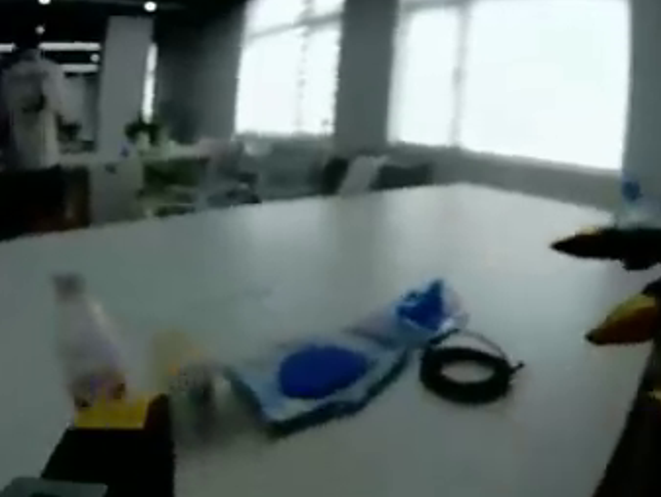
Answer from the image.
> Depth estimate for pixel column 478, row 496, please.
[a] 1.32m
[b] 0.46m
[c] 0.78m
[d] 0.27m
d
> Depth estimate for the small pale roll located at column 188, row 388, please.
[a] 1.39m
[b] 0.16m
[c] 0.33m
[d] 0.68m
c
> Depth estimate for pixel column 573, row 34, please.
[a] 1.92m
[b] 0.88m
a
